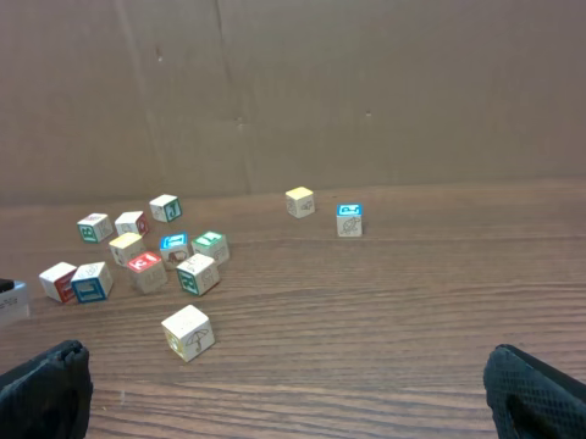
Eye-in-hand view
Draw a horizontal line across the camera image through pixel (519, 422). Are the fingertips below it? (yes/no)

no

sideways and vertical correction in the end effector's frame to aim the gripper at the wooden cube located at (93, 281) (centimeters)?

21.9 centimeters left and 16.4 centimeters down

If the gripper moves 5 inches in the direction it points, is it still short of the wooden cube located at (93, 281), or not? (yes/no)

yes

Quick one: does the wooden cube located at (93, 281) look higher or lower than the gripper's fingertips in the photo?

higher

